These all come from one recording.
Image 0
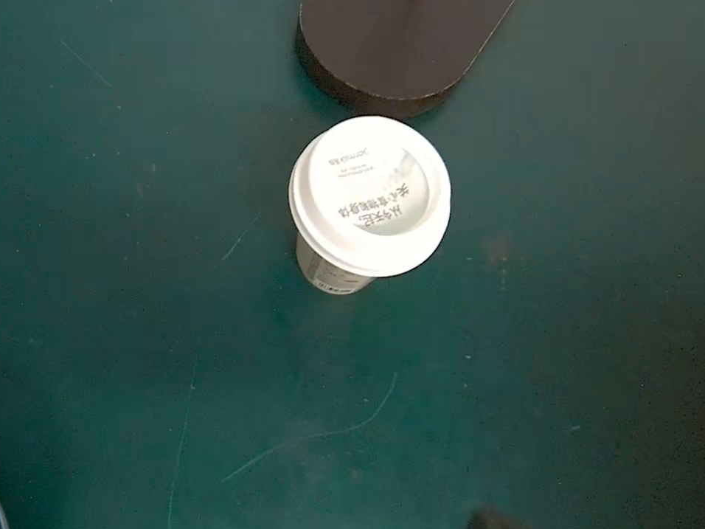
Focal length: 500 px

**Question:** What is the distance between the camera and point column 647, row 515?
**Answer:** ~0.286 meters

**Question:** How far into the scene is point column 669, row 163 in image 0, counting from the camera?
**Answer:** ~0.377 meters

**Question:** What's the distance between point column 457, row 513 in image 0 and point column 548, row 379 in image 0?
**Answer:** ~0.085 meters

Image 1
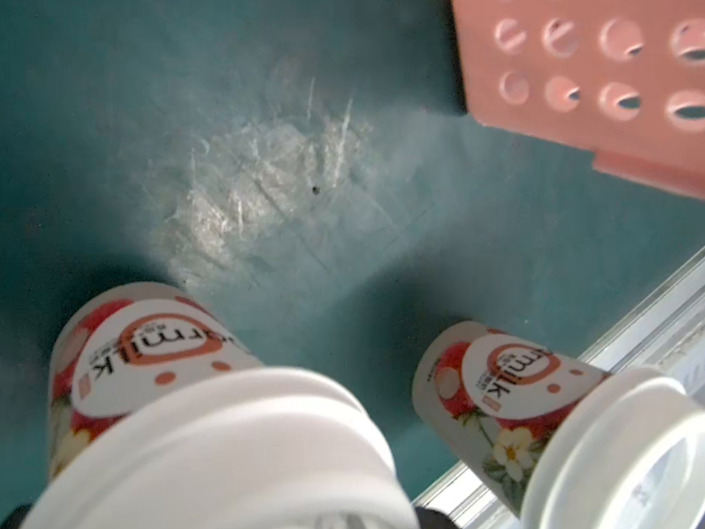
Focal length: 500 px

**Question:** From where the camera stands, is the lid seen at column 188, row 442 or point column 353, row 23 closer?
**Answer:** the lid seen at column 188, row 442

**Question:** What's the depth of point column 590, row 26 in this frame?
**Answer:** ~0.135 meters

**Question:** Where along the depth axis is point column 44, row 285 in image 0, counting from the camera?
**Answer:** ~0.242 meters

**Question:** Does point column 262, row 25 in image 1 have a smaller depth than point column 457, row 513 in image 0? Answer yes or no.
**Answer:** yes

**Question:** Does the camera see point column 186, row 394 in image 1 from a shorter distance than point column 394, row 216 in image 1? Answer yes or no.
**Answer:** yes

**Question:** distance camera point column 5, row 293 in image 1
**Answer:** ~0.109 meters

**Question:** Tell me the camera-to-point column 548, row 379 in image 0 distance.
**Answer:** ~0.300 meters

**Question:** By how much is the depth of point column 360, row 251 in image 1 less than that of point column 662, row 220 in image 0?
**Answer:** 0.179 meters

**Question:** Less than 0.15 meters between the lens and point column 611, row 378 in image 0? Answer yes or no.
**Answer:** no

